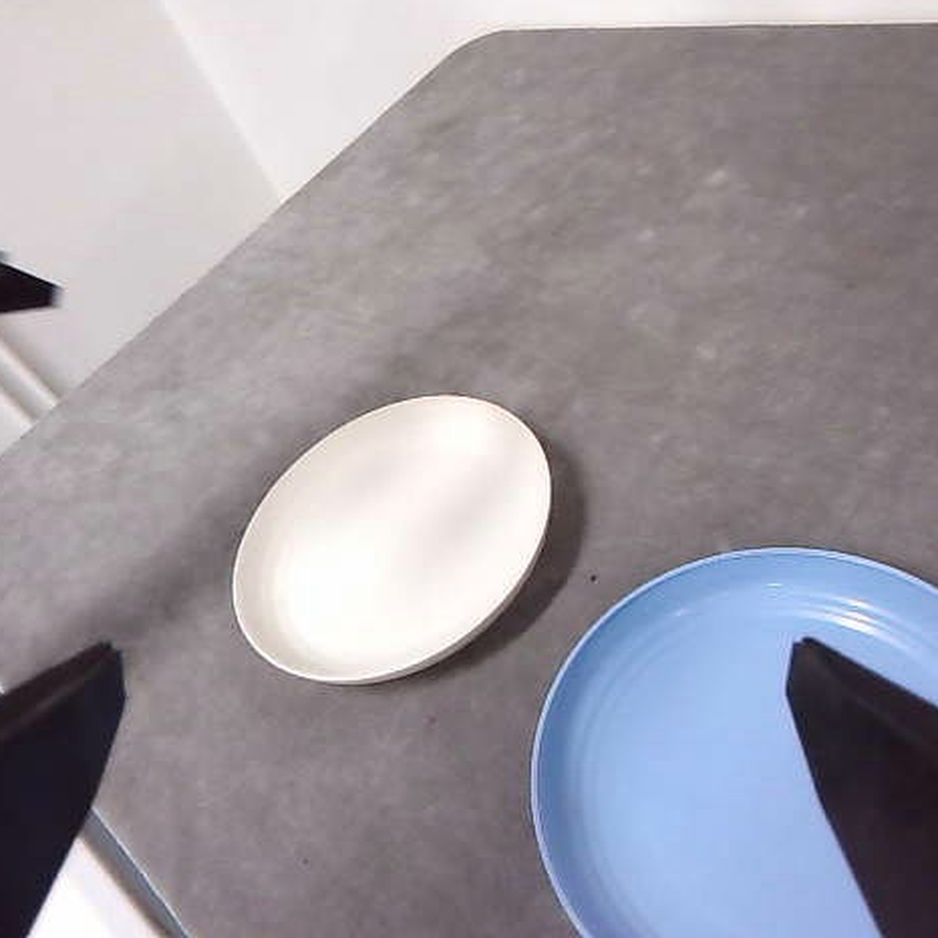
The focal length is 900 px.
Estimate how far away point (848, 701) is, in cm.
10.5
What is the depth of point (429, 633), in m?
0.478
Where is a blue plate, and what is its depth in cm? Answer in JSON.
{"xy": [683, 828], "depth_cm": 37.2}
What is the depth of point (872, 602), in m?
0.395
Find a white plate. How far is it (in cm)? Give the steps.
Location: (391, 544)
Edges: (273, 662), (516, 419)
Size in pixels = sqrt((516 - 273)**2 + (662 - 419)**2) = 344 px
Real size ~ 19.5 cm
Depth = focal length * real size / size in pixels = 900 * 19.5 / 344 = 51.0 cm
